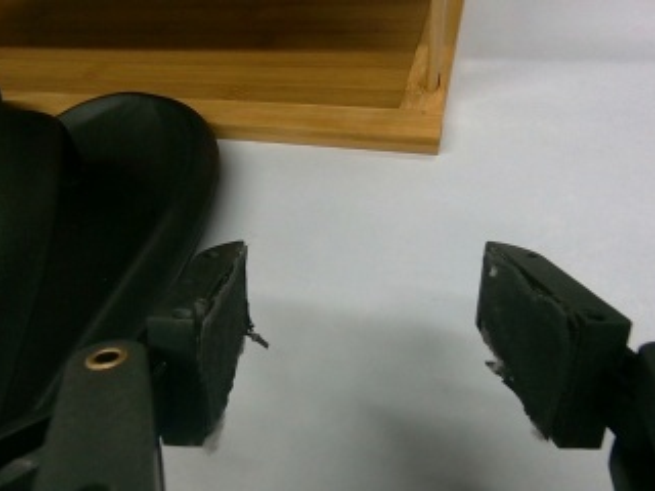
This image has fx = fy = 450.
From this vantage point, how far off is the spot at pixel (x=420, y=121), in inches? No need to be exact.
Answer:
8 inches
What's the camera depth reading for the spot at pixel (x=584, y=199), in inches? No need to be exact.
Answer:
7 inches
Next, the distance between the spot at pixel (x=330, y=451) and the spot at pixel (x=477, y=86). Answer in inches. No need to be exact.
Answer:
7 inches
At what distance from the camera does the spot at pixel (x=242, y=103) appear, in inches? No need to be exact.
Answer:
9 inches
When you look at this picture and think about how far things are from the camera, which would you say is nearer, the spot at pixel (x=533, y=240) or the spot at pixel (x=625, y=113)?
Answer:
The spot at pixel (x=533, y=240)
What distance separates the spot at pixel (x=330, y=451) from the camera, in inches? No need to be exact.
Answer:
5 inches
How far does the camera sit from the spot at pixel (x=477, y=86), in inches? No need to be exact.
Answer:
9 inches
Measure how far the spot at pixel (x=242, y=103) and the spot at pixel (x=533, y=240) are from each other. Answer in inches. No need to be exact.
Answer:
6 inches
